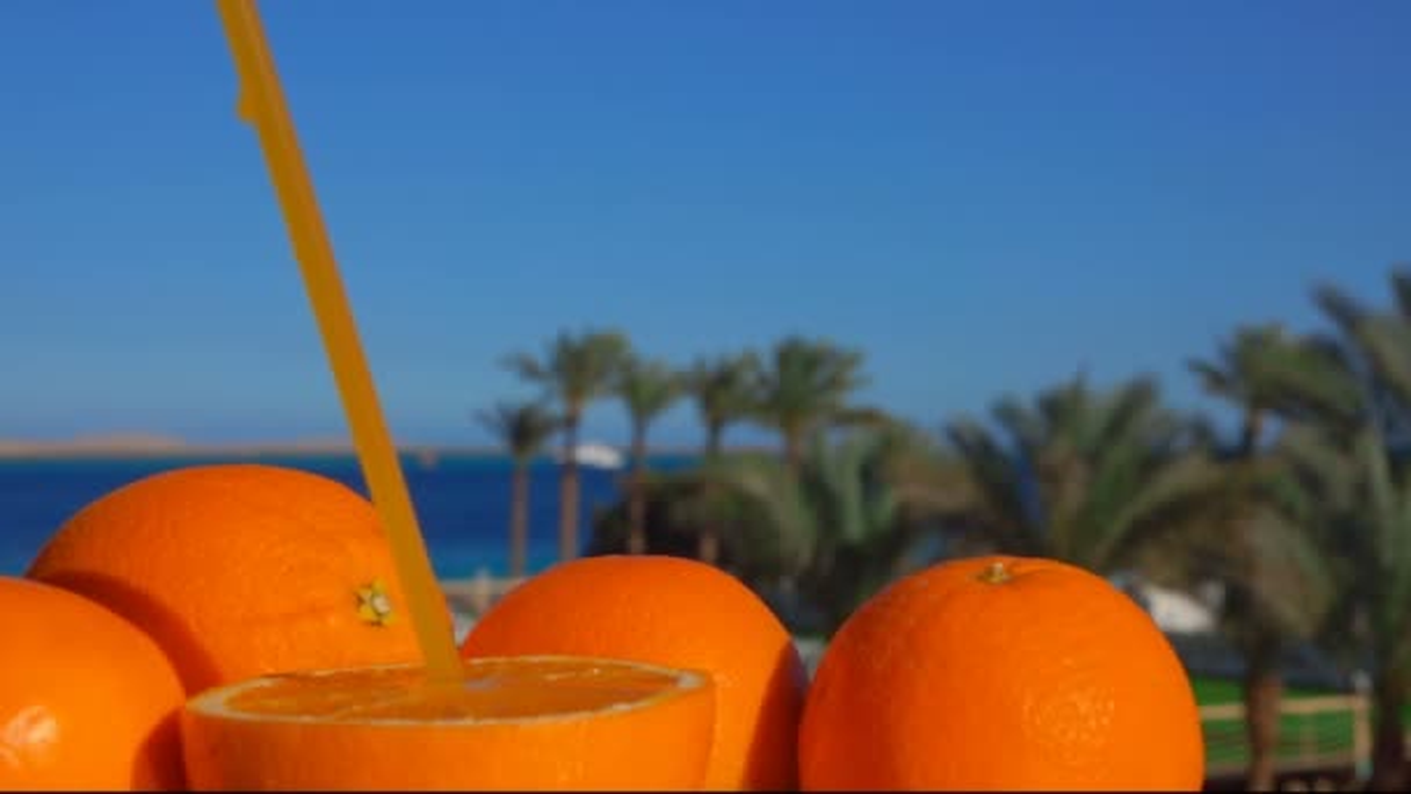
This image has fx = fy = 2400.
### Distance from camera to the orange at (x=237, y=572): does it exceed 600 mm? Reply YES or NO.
NO

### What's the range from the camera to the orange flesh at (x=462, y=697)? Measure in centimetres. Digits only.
42.0

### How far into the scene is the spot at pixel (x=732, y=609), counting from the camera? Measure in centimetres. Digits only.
43.2

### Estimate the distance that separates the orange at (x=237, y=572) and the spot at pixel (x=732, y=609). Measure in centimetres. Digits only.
8.9

